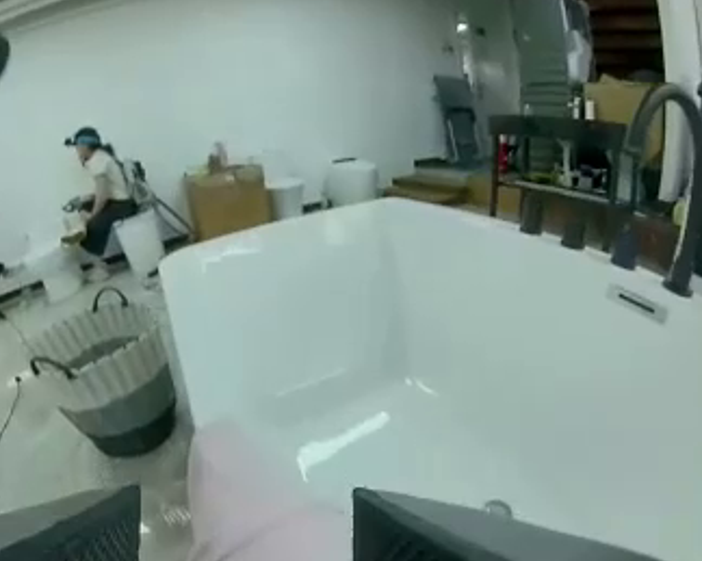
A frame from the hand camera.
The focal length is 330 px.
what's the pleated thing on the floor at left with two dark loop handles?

It's a two-tone basket, pale on top and dark at the bottom.

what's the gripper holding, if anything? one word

Nothing

Find the distance between point 118,53 and the camera. No need to be exact.

2.2 m.

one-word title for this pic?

Bathtub

